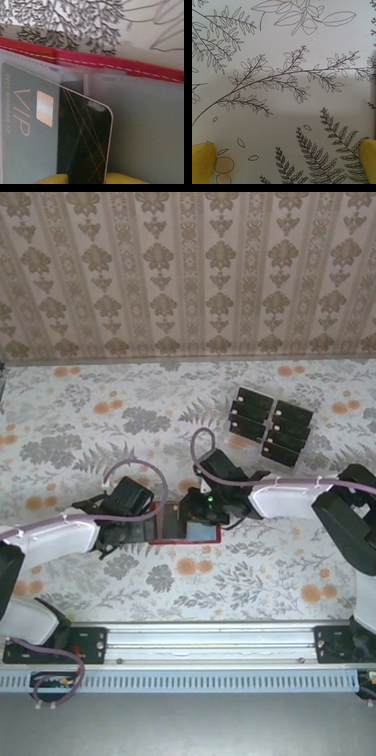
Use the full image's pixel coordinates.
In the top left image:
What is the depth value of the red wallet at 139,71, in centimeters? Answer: 8.6 centimeters.
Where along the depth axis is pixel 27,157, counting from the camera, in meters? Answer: 0.122 meters.
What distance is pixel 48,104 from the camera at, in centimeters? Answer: 10.6 centimeters.
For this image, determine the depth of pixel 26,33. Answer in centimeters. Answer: 11.1 centimeters.
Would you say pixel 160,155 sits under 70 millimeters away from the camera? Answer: No.
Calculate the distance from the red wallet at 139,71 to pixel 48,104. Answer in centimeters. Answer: 3.8 centimeters.
